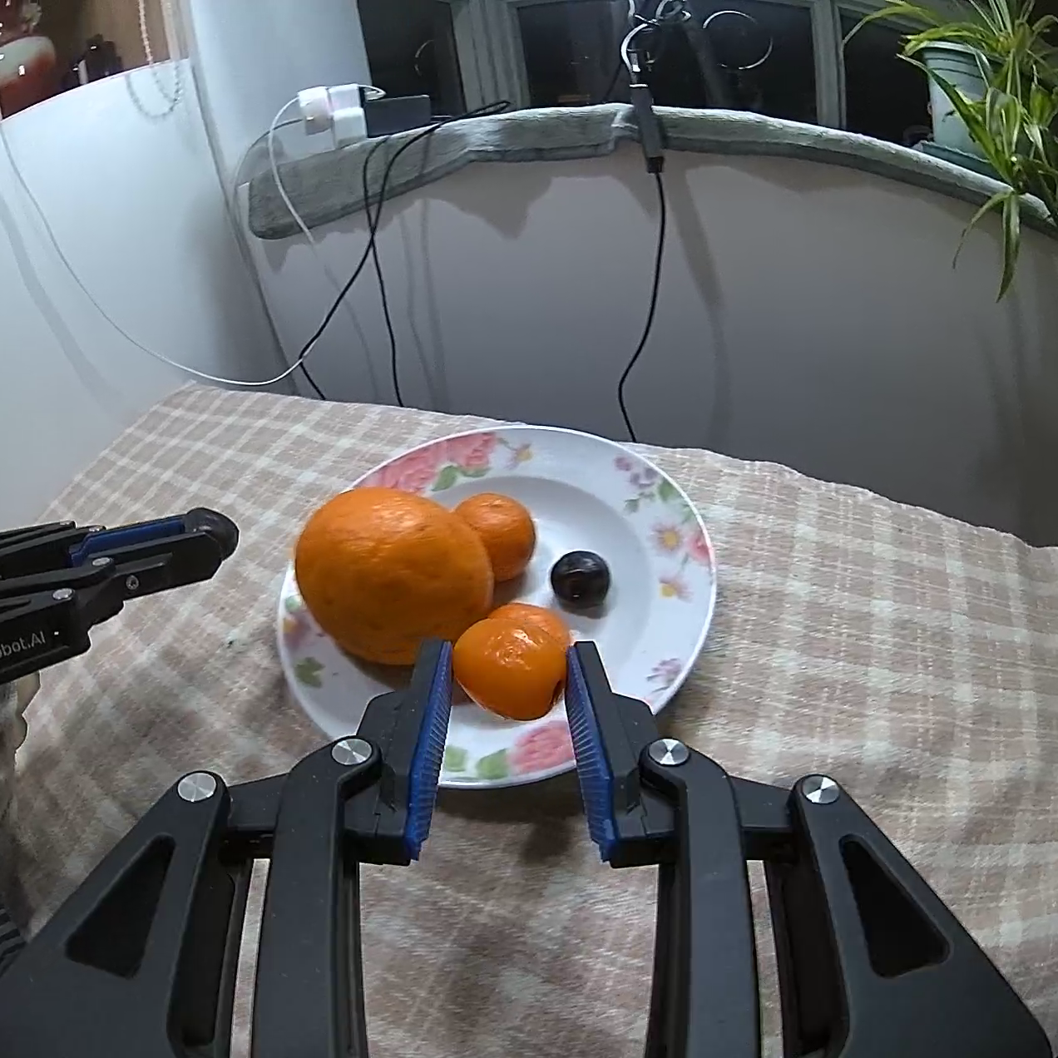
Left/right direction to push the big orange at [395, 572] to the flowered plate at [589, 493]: right.
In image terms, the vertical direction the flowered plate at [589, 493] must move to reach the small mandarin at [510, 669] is down.
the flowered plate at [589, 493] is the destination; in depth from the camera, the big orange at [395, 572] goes farther
